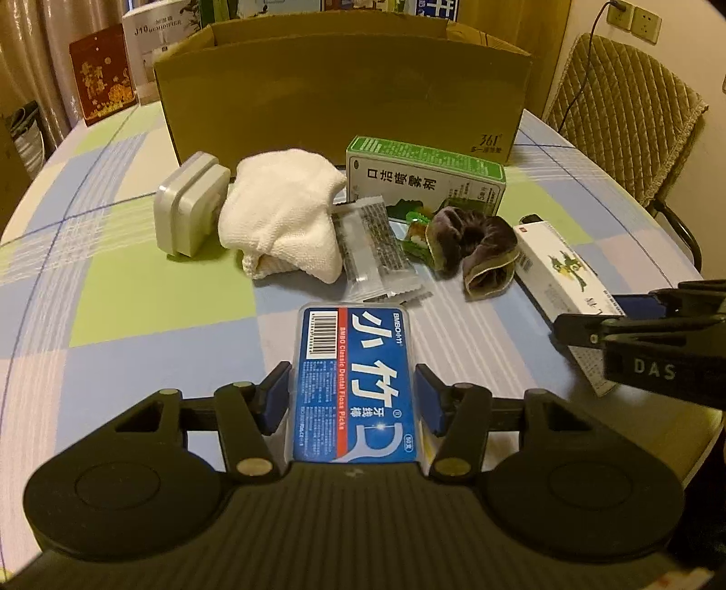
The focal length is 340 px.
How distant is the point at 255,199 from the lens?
0.650 feet

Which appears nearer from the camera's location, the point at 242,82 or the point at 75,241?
the point at 242,82

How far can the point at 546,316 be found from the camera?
205 mm

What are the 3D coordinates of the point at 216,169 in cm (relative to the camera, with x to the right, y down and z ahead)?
(-9.7, -8.4, 21.4)

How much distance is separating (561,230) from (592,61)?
76.8 centimetres

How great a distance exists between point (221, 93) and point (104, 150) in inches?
11.32

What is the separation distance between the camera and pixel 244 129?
25.7 centimetres

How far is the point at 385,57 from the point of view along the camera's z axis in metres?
0.225

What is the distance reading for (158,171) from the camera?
1.028ft

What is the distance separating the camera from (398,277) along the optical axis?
0.198m

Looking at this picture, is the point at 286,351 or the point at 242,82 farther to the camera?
the point at 242,82

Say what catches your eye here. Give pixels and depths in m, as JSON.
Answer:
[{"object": "cardboard box", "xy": [345, 86], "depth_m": 0.242}, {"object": "checked tabletop", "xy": [136, 291], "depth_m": 0.210}, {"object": "floss box", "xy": [354, 386], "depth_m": 0.131}]

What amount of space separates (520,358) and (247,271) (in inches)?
6.94

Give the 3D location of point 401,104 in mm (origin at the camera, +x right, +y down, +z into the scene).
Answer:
(41, -160, 262)

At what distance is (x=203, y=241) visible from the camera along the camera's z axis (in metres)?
0.236

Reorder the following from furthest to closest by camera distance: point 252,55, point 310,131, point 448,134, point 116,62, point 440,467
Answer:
point 116,62 > point 448,134 > point 310,131 > point 252,55 > point 440,467

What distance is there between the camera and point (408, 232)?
0.765 ft

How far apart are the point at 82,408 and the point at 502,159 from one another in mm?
431
